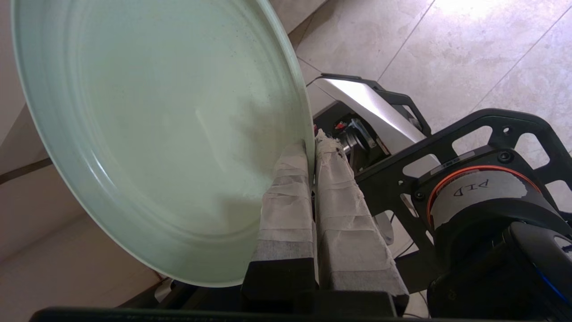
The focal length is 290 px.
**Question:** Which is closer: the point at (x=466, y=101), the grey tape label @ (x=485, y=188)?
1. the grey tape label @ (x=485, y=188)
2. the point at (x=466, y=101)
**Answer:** 1. the grey tape label @ (x=485, y=188)

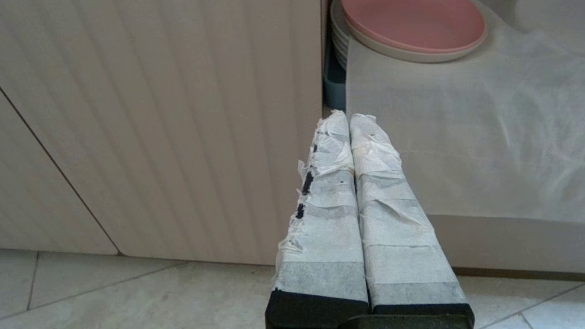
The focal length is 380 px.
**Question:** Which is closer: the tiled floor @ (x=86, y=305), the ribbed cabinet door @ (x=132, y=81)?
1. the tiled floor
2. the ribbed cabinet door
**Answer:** 2. the ribbed cabinet door

